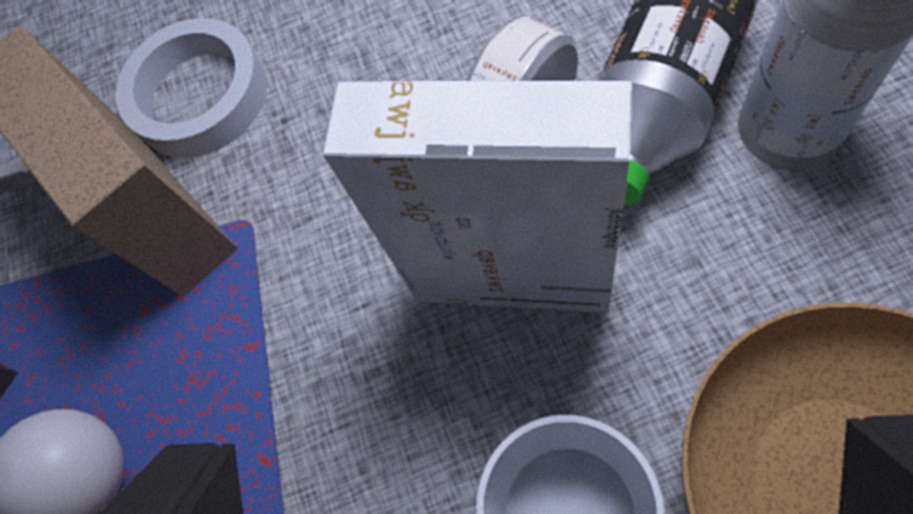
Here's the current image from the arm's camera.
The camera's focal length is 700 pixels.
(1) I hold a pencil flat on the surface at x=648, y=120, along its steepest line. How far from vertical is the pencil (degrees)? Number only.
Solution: 53
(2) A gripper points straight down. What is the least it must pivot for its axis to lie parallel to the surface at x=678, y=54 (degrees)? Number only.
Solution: 78
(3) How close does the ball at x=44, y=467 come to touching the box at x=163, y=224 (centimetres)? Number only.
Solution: 8.4
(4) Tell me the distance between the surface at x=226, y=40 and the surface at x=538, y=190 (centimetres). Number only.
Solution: 32.3
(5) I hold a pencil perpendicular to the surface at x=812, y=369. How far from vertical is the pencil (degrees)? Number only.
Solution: 32
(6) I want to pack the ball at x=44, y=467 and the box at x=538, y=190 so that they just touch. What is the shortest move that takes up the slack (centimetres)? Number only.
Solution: 18.2
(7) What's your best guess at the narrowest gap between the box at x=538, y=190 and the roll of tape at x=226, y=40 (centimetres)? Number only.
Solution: 16.4
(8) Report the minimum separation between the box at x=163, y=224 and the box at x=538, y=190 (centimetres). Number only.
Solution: 12.3
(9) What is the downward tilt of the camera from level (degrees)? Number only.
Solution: 66
